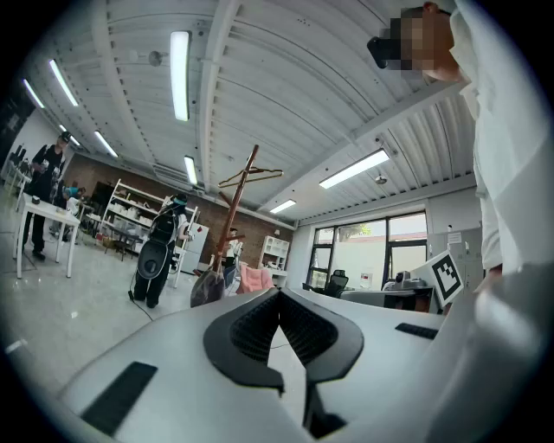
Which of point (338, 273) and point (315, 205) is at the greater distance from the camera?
point (315, 205)

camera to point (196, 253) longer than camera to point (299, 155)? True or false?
true

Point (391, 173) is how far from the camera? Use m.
roughly 1.8 meters

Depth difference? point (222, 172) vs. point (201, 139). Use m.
roughly 1.3 meters

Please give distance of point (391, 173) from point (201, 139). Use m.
roughly 3.5 meters

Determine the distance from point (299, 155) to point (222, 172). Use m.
roughly 2.1 meters

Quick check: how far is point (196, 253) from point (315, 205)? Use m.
roughly 3.8 meters

